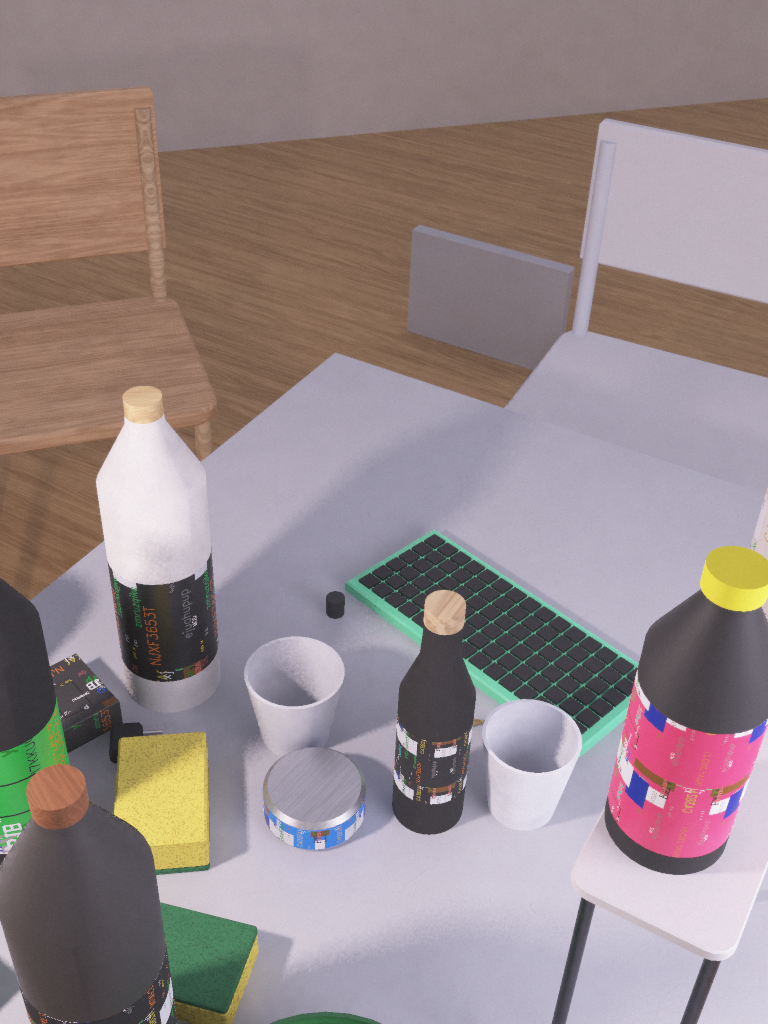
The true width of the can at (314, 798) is 0.083 metres.
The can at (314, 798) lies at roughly 0.953 metres from the camera.
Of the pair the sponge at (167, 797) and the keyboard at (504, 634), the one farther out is the keyboard.
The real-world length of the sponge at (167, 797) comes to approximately 0.115 metres.
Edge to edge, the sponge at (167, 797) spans 0.074 metres.
